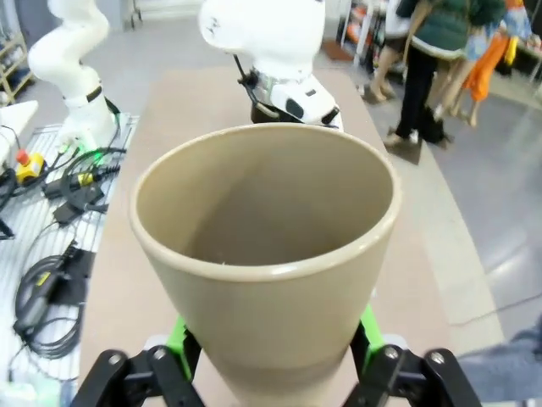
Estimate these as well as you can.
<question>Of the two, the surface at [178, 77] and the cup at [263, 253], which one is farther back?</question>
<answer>The surface at [178, 77]</answer>
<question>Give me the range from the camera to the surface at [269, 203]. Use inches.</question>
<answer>5.4 inches</answer>
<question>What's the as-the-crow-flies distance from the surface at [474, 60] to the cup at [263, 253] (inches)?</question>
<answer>86.1 inches</answer>
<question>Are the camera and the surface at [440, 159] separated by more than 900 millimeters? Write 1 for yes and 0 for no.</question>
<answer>1</answer>
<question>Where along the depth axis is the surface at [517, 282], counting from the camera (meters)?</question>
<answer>1.429 meters</answer>
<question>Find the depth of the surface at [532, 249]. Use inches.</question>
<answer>62.1 inches</answer>
